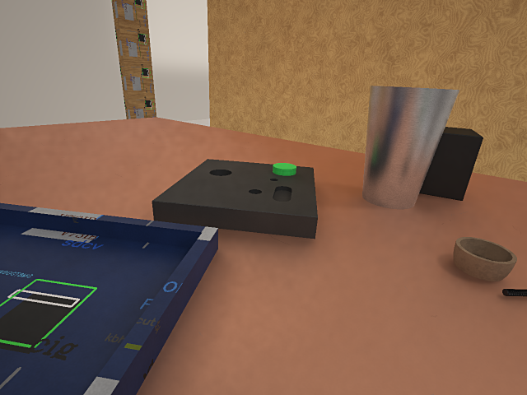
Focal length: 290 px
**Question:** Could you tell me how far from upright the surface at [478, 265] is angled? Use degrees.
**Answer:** 5

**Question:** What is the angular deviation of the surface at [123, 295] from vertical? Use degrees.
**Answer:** 90

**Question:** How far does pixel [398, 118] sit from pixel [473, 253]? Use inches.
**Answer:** 5

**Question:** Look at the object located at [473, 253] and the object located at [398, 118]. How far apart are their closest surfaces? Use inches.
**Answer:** 3

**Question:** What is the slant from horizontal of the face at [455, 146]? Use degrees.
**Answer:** 90

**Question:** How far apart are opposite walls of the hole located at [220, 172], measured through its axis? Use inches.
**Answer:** 1

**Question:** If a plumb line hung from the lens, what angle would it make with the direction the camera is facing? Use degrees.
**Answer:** 68

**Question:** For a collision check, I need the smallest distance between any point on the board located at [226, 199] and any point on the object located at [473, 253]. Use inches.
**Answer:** 4

